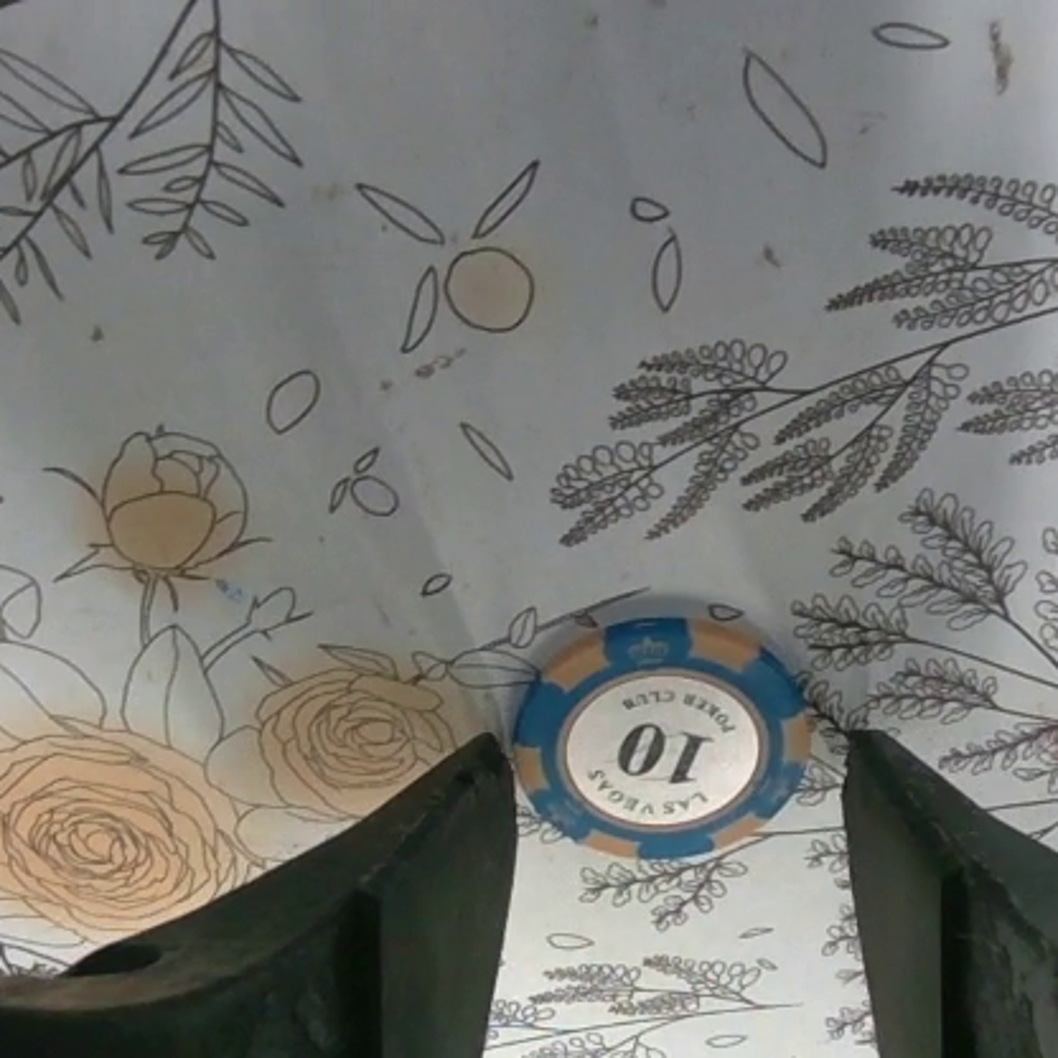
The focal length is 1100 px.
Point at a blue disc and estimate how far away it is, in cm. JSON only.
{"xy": [662, 718], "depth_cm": 14.4}
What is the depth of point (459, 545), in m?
0.132
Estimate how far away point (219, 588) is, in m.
0.134
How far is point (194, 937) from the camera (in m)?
0.081
